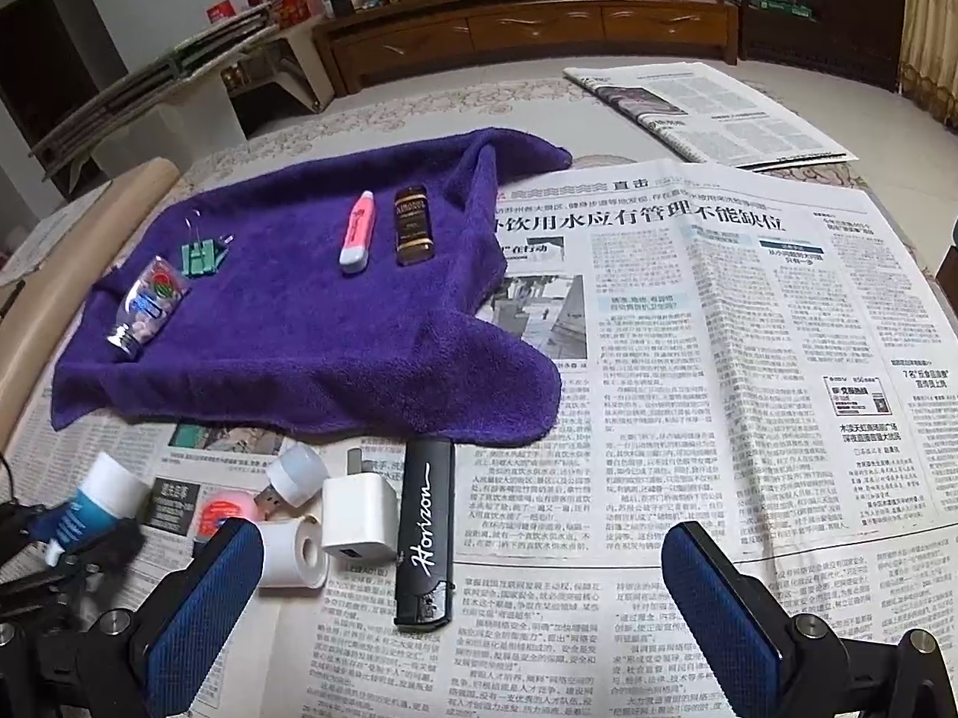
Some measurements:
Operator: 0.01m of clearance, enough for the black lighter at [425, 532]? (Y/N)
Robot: N
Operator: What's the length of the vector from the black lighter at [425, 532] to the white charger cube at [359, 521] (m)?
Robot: Around 0.025m
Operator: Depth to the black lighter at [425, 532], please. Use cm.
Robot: Around 17.0cm
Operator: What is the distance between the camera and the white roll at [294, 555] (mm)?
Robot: Around 158mm
